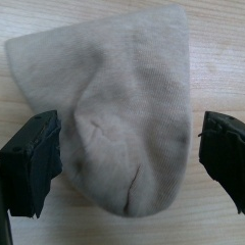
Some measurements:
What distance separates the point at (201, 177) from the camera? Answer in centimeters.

Looks like 14.7 cm.

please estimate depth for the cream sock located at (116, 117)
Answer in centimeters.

Close to 11.0 cm.

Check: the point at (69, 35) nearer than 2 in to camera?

No.

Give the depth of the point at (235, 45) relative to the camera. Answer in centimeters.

Depth: 14.3 cm.

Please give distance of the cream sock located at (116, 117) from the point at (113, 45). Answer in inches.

Best guess: 1.3 in.

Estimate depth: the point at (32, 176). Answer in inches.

Roughly 2.7 in.

